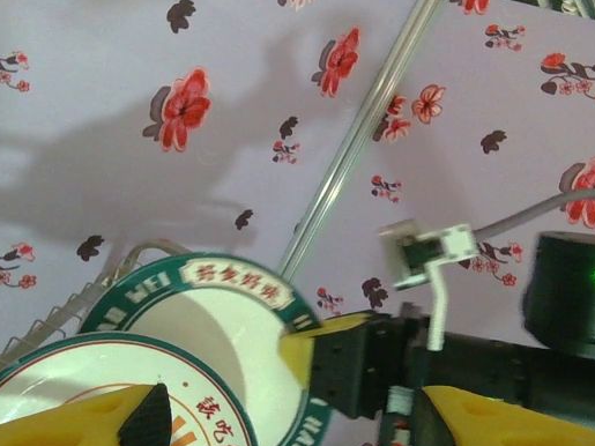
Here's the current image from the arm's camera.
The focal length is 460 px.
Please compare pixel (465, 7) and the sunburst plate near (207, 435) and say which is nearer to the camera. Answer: The sunburst plate near (207, 435)
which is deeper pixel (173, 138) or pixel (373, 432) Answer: Pixel (373, 432)
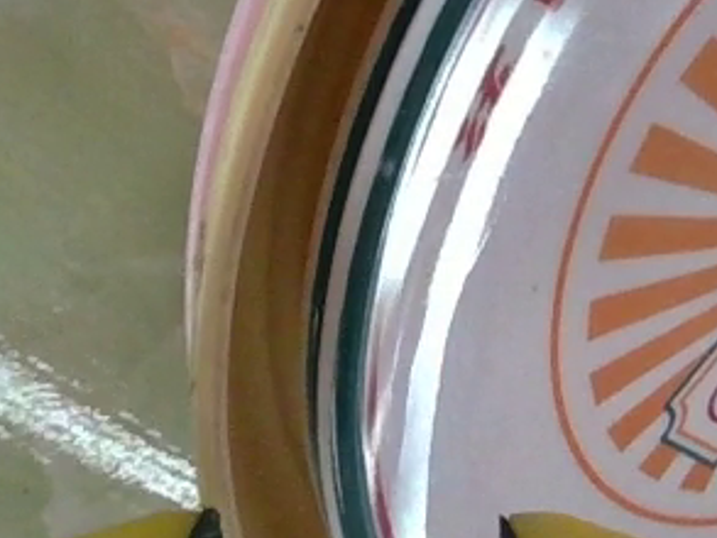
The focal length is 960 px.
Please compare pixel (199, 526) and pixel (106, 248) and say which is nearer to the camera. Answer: Pixel (199, 526)
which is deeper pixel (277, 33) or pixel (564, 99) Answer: Pixel (564, 99)
